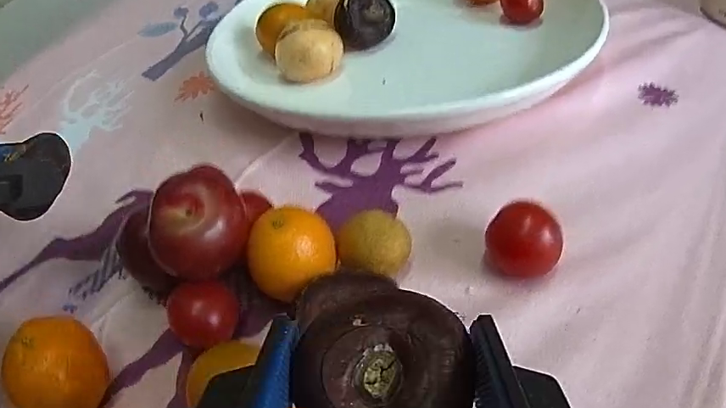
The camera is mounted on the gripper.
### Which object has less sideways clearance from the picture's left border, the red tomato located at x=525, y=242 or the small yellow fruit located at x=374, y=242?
the small yellow fruit

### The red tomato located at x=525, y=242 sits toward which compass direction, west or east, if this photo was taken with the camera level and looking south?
west

